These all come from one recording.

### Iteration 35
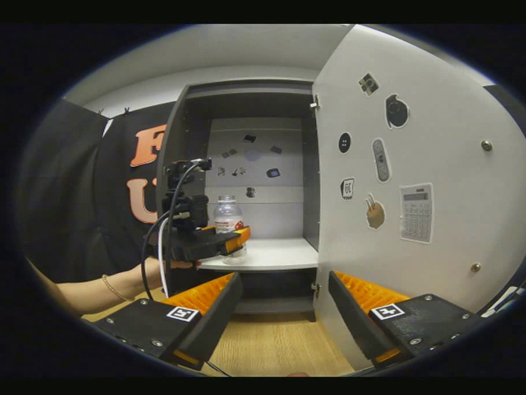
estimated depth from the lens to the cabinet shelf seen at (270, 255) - 394 mm

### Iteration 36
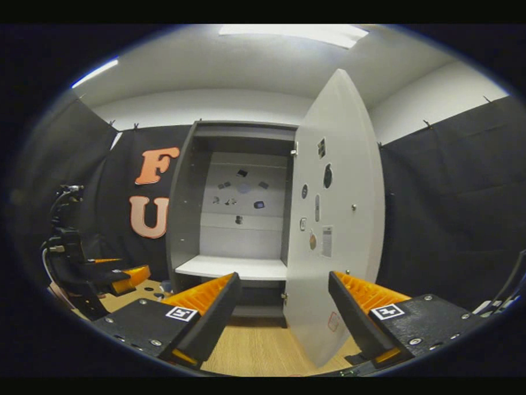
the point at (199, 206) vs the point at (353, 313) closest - the point at (353, 313)
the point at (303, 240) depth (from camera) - 371 mm

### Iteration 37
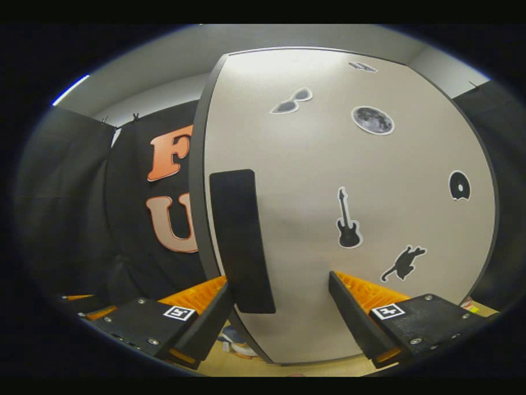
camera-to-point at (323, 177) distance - 150 mm
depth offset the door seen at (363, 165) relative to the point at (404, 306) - 91 mm
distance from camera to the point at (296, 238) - 148 mm
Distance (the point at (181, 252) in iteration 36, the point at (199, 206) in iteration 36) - 249 mm
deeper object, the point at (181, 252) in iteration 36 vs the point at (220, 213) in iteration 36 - the point at (220, 213) in iteration 36
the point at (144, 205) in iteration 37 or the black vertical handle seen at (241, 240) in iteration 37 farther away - the point at (144, 205) in iteration 37
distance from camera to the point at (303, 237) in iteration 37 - 147 mm
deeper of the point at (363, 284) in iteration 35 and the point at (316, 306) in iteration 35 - the point at (316, 306) in iteration 35
